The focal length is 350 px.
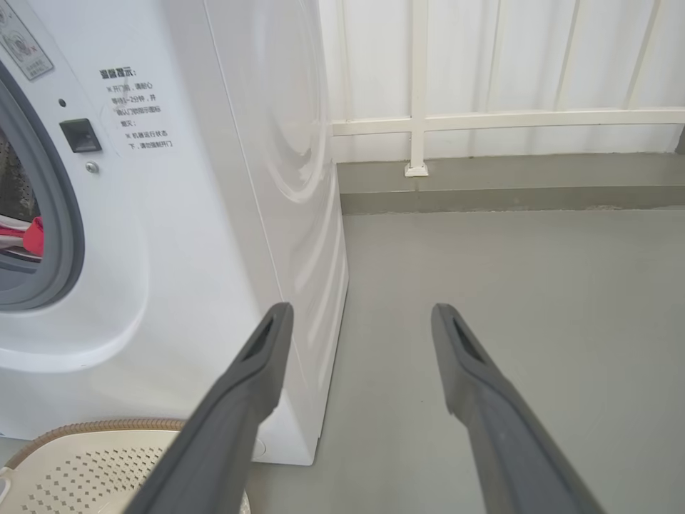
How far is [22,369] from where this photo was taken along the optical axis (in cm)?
41.5

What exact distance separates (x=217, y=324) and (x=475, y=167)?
1.049 meters

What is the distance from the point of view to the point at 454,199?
1028mm

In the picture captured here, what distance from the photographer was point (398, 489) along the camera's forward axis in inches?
18.32

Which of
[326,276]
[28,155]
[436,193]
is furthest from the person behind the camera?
[436,193]

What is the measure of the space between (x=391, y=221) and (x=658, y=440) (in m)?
0.740

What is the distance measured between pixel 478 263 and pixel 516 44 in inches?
24.94

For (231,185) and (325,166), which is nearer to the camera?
(231,185)

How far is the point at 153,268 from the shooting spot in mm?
290

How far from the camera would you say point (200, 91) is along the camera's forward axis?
0.718 ft

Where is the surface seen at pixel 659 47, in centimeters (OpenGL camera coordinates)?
(86.4, 57.2, -89.0)

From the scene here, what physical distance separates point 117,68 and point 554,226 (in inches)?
39.68

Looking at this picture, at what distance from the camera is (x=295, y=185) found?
1.335 feet

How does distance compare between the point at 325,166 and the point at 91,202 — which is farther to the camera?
the point at 325,166

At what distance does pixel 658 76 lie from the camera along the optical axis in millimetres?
929

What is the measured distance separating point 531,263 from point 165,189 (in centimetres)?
81.6

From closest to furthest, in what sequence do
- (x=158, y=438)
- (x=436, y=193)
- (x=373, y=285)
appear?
(x=158, y=438) → (x=373, y=285) → (x=436, y=193)

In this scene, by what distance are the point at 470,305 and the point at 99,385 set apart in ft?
2.117

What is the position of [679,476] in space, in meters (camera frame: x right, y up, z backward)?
(0.444, -0.289, -0.427)

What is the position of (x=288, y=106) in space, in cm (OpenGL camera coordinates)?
(-5.9, 16.6, -38.6)

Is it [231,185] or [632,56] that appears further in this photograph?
[632,56]

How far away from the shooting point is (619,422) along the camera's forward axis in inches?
19.56

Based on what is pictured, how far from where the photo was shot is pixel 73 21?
0.188 m
